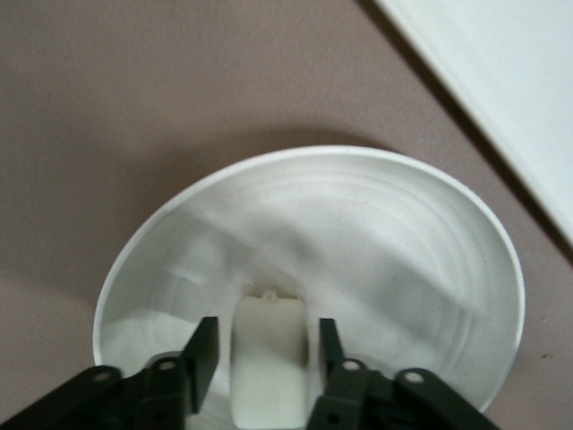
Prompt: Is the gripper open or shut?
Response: The gripper's fingers are apart, so it is open.

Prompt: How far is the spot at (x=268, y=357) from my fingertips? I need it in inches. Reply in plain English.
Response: That's about 0.6 in.

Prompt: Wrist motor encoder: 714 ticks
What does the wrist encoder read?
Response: 714 ticks

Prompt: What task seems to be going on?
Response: Picking up or placing a white object

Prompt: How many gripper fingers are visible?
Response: Two

